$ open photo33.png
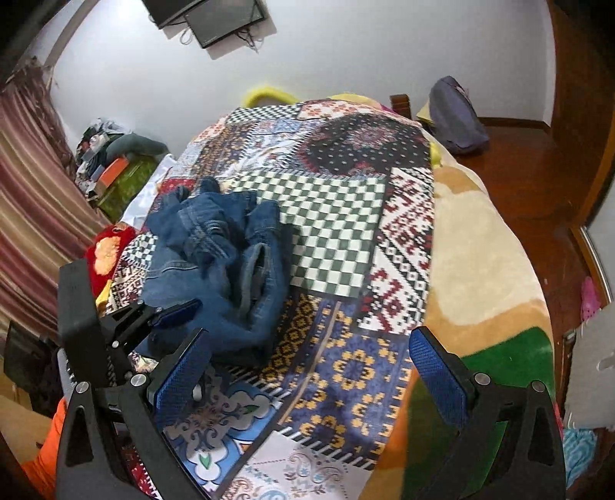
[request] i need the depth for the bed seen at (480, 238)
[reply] 22.0 centimeters
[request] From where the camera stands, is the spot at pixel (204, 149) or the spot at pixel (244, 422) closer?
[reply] The spot at pixel (244, 422)
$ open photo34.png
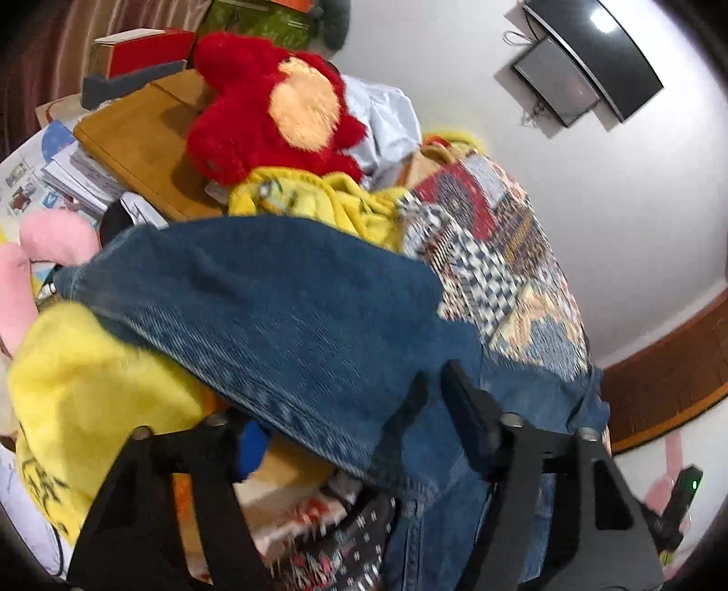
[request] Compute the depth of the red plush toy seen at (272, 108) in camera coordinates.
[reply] 24.6 centimeters
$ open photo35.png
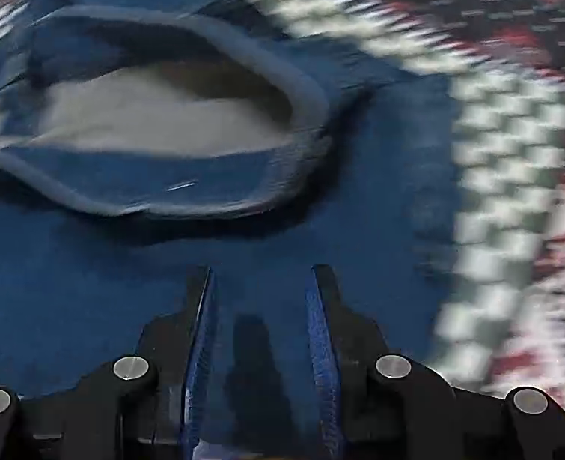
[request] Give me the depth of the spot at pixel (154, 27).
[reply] 22.6 centimeters
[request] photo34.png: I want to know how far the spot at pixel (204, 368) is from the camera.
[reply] 8.8 centimeters
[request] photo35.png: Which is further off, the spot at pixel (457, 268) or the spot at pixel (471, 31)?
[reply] The spot at pixel (471, 31)
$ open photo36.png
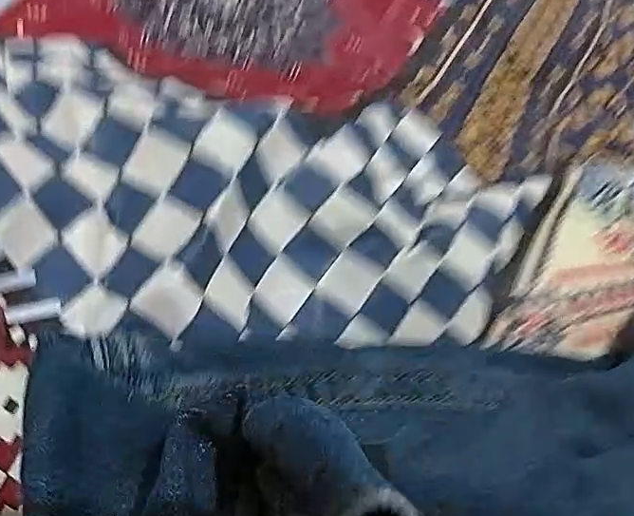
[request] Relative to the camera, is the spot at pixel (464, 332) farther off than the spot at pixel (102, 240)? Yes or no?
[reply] Yes
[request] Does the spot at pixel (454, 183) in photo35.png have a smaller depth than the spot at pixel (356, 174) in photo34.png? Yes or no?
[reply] Yes
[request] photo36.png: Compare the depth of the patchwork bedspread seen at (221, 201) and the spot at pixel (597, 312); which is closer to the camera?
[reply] The patchwork bedspread seen at (221, 201)
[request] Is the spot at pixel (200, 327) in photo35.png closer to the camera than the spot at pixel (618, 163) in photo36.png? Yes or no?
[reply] Yes
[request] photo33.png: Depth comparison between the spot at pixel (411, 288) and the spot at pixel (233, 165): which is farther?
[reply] The spot at pixel (233, 165)
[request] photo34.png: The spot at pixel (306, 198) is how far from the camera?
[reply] 23.1 centimeters
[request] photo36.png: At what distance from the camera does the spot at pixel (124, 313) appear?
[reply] 13.9 centimeters
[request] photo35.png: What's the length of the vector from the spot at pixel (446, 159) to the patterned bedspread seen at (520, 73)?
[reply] 8.5 centimeters
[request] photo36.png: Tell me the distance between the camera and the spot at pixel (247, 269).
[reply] 16.3 centimeters
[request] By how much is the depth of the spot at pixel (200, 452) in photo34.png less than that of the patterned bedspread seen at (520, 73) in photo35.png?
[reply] 18.6 centimeters
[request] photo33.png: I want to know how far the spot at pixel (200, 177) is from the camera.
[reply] 58.5 centimeters
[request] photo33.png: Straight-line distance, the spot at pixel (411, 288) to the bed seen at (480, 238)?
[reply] 10.7 centimeters
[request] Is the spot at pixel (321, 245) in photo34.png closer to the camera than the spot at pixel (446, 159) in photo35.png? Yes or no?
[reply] Yes
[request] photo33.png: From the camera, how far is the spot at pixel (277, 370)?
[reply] 22.7 centimeters
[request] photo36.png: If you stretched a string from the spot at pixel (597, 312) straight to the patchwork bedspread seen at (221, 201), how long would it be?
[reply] 14.0 centimeters
